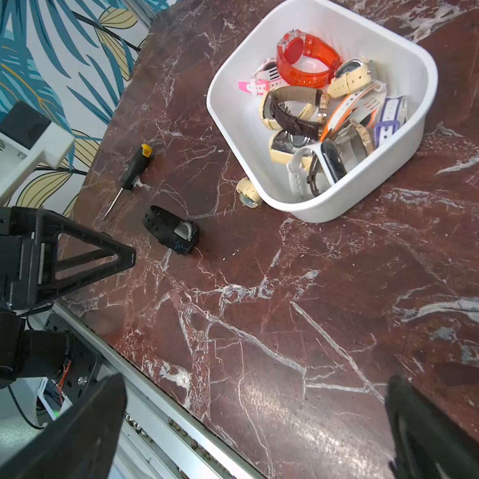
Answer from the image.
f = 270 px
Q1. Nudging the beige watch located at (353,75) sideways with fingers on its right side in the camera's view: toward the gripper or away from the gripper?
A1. Toward the gripper.

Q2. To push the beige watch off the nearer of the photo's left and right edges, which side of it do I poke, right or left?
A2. Left.

